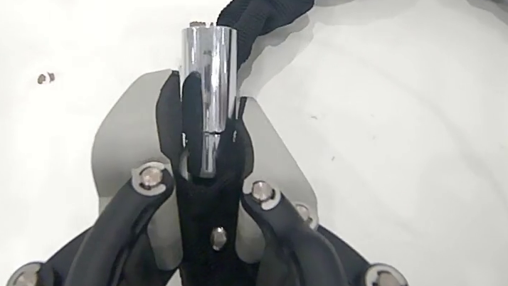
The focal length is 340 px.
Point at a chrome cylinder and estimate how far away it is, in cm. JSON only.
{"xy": [207, 48], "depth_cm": 11.9}
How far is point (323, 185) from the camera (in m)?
0.12
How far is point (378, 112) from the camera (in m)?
0.13
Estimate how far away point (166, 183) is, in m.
0.09
